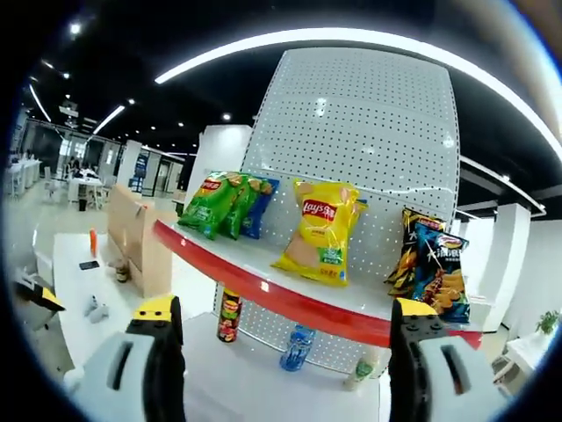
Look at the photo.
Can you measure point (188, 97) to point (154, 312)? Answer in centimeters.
about 347 centimeters
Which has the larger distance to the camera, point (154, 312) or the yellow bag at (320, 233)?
the yellow bag at (320, 233)
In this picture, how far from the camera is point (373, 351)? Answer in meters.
about 0.36 meters
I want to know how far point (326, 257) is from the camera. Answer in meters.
about 0.28 meters
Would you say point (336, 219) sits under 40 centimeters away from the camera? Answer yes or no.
yes
